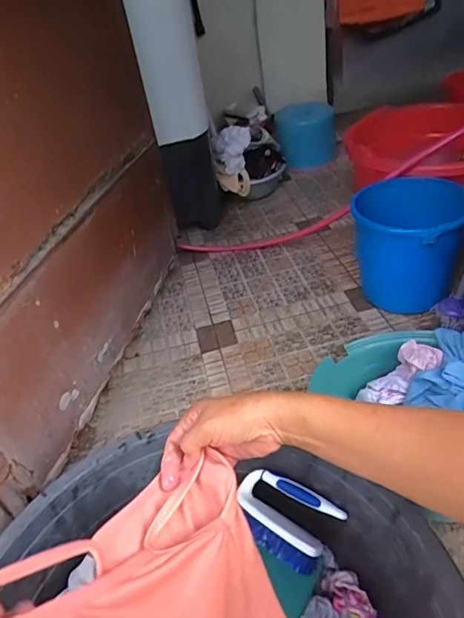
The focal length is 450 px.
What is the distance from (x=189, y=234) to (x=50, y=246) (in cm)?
84.1

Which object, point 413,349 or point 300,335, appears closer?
point 413,349

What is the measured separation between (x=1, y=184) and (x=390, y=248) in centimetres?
83.7

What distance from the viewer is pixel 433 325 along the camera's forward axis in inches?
41.17

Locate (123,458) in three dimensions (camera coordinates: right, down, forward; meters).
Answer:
(-0.157, 0.216, 0.654)

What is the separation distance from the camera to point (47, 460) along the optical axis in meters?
0.805

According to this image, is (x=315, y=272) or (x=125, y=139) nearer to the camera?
(x=125, y=139)

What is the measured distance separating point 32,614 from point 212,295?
1.067m

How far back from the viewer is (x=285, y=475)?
62.9 cm

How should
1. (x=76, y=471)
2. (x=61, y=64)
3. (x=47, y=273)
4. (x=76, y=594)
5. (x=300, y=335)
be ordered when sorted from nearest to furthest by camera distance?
(x=76, y=594) < (x=76, y=471) < (x=47, y=273) < (x=61, y=64) < (x=300, y=335)

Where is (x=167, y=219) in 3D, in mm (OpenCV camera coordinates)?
(-193, -269, 1366)

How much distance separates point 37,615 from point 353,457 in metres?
0.237

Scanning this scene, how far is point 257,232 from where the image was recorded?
5.293 ft

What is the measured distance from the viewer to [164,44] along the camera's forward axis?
123.6 centimetres

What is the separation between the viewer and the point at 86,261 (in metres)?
0.935

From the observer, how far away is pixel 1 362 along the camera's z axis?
0.691m

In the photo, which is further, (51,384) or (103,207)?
(103,207)

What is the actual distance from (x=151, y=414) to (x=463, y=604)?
2.218 feet

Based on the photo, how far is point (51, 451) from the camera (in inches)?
32.02

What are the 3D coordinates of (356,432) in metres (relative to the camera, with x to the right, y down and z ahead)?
(0.094, 0.094, 0.344)

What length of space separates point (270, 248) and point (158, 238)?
37.6 centimetres

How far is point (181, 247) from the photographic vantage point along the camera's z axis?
1.509 m

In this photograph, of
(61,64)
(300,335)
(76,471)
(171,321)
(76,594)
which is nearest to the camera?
(76,594)
